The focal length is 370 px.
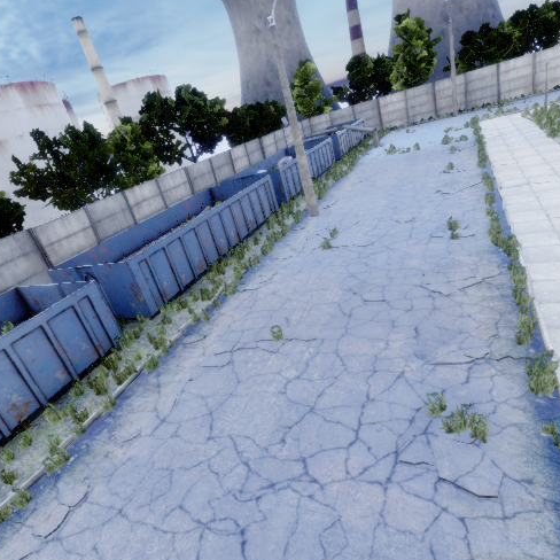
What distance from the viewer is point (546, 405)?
19.6 feet

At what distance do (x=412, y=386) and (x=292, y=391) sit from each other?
234 cm

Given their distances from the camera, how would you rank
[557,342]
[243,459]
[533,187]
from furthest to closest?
[533,187] > [557,342] > [243,459]

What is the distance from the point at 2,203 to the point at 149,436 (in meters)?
17.4

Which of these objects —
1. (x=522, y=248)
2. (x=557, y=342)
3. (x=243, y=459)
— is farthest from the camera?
(x=522, y=248)

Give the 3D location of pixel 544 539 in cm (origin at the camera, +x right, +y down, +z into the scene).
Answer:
(303, 300, 439)

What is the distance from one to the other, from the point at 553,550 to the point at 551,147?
2068cm

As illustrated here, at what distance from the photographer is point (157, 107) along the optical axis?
29737 millimetres

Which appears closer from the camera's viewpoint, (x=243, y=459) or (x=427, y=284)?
(x=243, y=459)

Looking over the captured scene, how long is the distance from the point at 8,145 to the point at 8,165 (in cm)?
251

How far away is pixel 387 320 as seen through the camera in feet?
29.9

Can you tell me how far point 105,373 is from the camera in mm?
9847

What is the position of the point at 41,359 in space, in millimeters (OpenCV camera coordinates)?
(-6135, 2052, 9072)

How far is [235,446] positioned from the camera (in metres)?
6.67

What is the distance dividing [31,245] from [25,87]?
4128 centimetres

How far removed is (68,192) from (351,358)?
1974 centimetres

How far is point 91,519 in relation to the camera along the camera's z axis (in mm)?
5982

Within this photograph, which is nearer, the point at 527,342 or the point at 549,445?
the point at 549,445

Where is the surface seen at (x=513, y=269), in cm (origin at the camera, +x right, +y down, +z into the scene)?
(548, -25, 901)

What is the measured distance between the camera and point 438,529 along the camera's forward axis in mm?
4720

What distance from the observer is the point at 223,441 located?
686 centimetres

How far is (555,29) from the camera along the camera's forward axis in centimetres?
3750

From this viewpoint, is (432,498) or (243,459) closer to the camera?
(432,498)
